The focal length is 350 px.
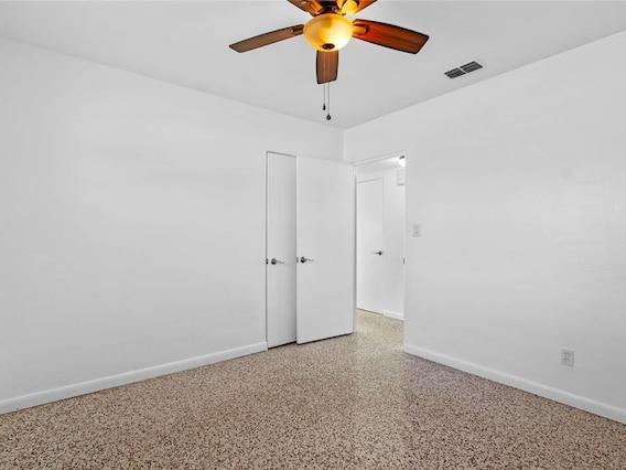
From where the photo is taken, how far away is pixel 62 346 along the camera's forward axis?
8.69 feet

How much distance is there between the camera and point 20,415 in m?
2.40

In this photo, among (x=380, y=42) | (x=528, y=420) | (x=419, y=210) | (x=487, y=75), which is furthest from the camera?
(x=419, y=210)

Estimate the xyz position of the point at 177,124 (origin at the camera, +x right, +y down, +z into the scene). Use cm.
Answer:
(-123, -101, 322)

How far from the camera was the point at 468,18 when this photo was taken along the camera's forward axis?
2.20 meters

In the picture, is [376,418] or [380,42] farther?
[376,418]

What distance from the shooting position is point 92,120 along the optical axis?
109 inches

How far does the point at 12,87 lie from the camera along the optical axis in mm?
2466

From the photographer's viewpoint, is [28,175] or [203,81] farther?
[203,81]

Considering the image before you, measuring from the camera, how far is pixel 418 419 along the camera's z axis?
7.76 ft

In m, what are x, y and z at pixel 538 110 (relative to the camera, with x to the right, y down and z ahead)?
(1.76, -0.97, 2.77)

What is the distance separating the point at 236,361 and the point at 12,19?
310cm

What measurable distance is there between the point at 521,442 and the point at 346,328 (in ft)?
7.83

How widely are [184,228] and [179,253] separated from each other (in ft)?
0.75

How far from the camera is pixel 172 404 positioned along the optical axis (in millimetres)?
2575

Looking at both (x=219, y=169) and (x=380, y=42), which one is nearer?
(x=380, y=42)

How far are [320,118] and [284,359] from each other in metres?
2.68

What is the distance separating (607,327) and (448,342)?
1.26m

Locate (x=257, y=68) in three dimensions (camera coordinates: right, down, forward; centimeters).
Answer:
(-45, -135, 288)

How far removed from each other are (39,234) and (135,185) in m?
0.76

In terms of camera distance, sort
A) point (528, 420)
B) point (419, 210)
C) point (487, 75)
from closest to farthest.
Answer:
1. point (528, 420)
2. point (487, 75)
3. point (419, 210)

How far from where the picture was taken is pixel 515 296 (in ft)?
9.53

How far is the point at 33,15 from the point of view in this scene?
2209mm
